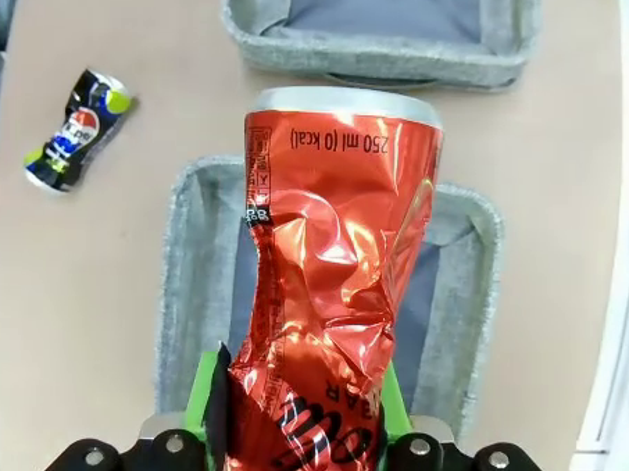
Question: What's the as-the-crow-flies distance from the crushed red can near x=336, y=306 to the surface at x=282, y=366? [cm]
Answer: The actual distance between the crushed red can near x=336, y=306 and the surface at x=282, y=366 is close to 2.1 cm.

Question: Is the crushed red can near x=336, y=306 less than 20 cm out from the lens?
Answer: yes

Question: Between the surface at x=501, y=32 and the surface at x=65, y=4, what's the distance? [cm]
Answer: The segment joining the surface at x=501, y=32 and the surface at x=65, y=4 has a length of 41.0 cm.

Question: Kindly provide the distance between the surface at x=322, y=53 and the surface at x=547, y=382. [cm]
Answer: The surface at x=322, y=53 and the surface at x=547, y=382 are 31.5 cm apart.

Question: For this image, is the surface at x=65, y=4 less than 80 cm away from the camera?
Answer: yes

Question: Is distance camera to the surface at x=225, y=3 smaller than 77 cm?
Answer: yes

